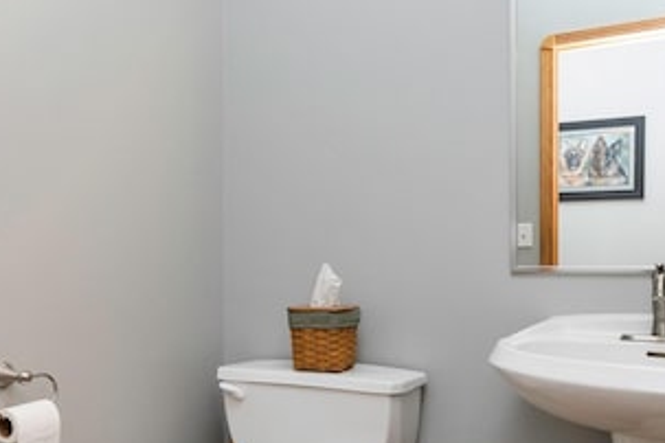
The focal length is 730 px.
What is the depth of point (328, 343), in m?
1.803
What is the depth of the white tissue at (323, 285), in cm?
187.0
